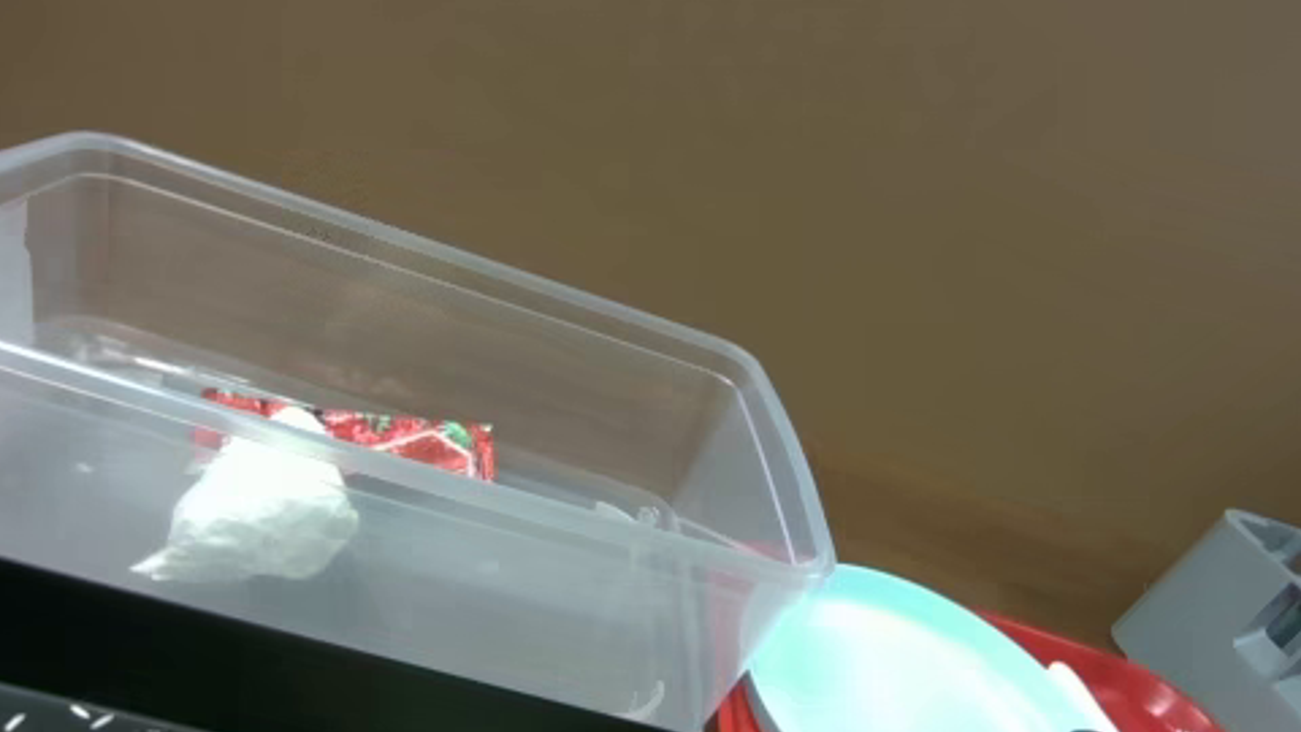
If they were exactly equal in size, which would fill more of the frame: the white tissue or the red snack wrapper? the white tissue
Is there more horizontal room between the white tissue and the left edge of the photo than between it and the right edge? no
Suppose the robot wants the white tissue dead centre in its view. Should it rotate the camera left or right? left
